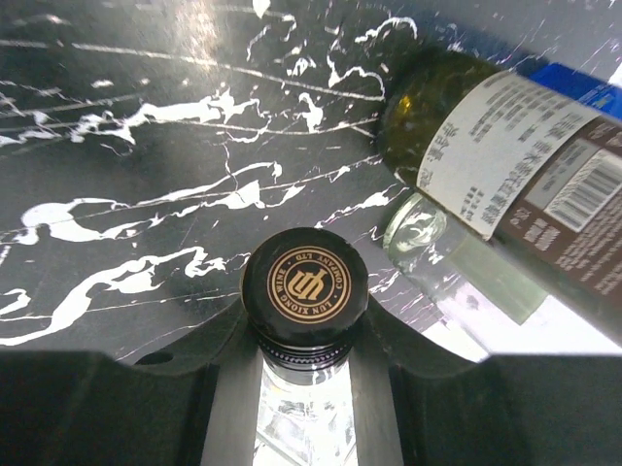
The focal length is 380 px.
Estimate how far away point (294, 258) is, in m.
0.112
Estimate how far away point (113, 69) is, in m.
0.111
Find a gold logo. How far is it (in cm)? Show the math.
Pixel: (309, 286)
Endpoints: (268, 285), (350, 285)
Size in the image = 350 - 268 = 82 px
Actual size ≈ 2.3 cm
Distance = focal length * actual size / size in the image = 380 * 2.3 / 82 = 10.7 cm
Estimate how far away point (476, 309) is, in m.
0.260
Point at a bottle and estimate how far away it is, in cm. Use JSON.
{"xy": [512, 157], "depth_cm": 15.2}
